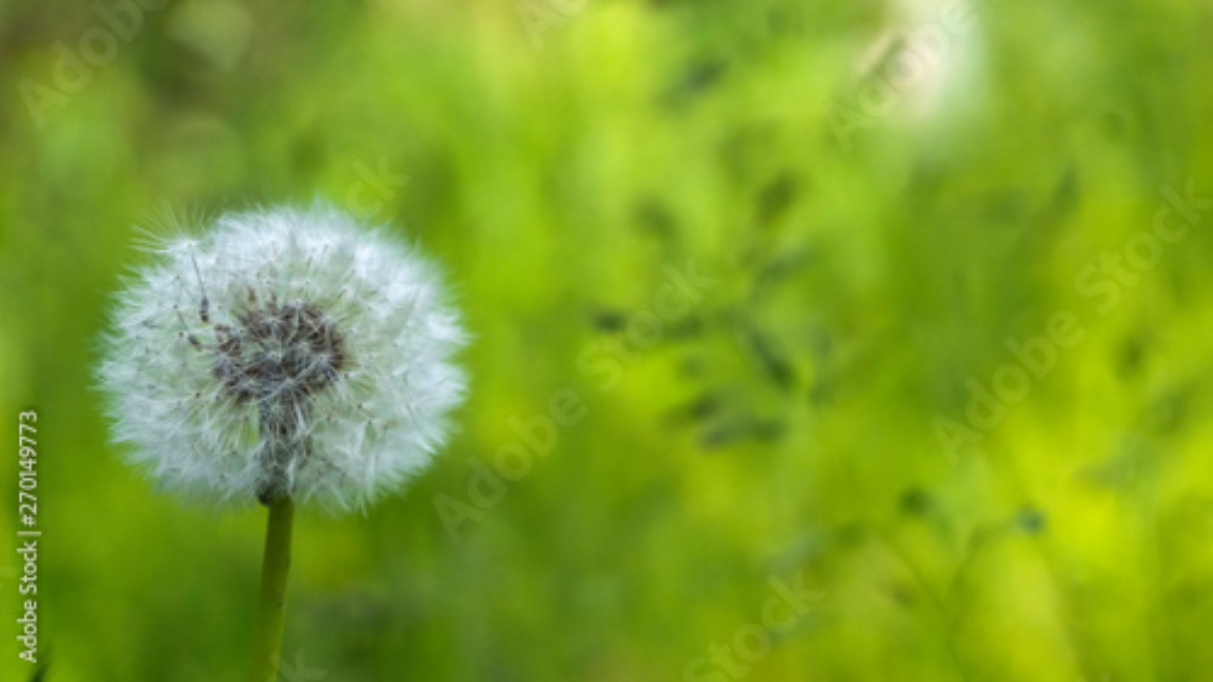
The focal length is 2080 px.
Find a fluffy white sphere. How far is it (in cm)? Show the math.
Position in the image: (285, 362)
Opposite edges: (100, 367), (450, 357)
Apparent size = sqrt((450 - 100)**2 + (367 - 357)**2) = 350 px
Physical size ~ 4.5 cm
Depth = focal length * physical size / apparent size = 2080 * 4.5 / 350 = 26.7 cm
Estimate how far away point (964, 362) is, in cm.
34.9
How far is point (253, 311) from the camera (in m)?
0.265
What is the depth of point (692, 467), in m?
0.346
